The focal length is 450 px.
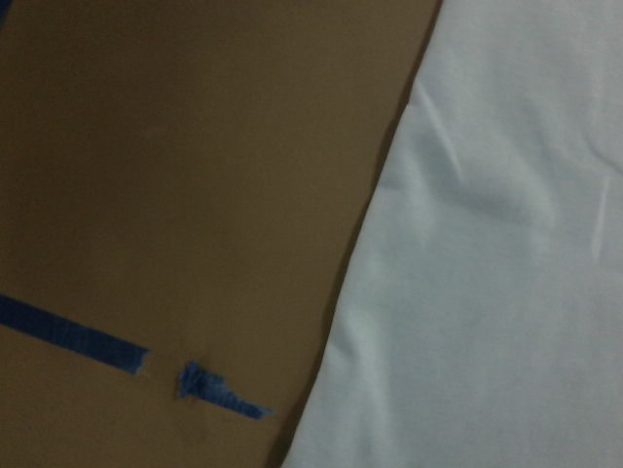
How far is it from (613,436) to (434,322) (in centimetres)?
8.2

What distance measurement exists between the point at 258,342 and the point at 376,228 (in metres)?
0.060

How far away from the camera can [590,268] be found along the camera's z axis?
17.1 cm

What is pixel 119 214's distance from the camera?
0.534 feet

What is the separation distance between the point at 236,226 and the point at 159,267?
1.23 inches

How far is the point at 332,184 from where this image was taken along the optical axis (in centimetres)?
16.6

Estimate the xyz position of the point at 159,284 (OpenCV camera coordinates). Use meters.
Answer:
(-0.055, 0.017, 0.163)

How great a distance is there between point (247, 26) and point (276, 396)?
0.135m

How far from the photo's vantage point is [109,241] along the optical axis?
0.163 meters

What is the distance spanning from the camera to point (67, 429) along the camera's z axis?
16.3cm

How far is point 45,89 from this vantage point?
0.161 metres

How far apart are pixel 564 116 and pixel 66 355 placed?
203 millimetres

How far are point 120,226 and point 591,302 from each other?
17.7 cm

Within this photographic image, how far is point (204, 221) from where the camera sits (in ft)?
0.538

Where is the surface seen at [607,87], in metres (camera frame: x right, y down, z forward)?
(0.112, -0.056, 0.170)

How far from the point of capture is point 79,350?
0.534 feet

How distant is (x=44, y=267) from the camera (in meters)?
0.162

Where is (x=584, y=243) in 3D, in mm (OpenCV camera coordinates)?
(103, 2, 171)
